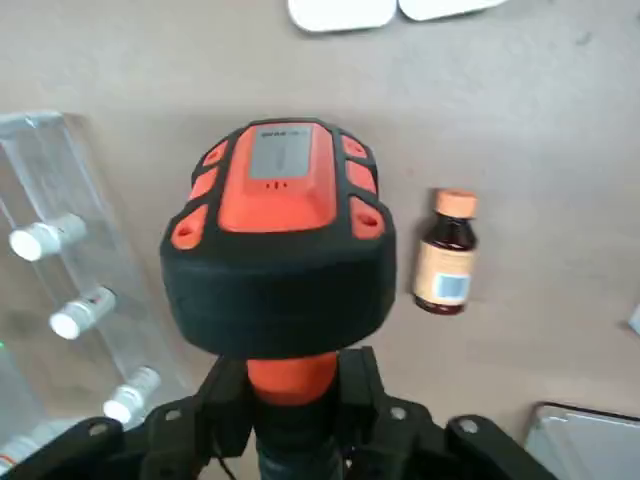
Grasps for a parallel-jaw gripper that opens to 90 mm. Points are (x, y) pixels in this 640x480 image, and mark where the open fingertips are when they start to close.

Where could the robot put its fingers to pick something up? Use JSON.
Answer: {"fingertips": [[70, 290], [103, 329]]}

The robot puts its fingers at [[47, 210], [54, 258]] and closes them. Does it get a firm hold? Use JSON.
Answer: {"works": true}

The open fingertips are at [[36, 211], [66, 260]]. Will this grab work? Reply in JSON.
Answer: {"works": true}

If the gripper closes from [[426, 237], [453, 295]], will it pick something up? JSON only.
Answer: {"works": false, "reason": "too_narrow"}

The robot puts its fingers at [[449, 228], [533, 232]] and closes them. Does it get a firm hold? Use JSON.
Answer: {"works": false, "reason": "finger_hits_object"}

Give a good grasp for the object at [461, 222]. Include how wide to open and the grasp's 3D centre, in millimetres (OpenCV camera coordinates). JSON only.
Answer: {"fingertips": [[404, 244], [483, 250]], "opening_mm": 65, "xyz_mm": [101, 2, 325]}

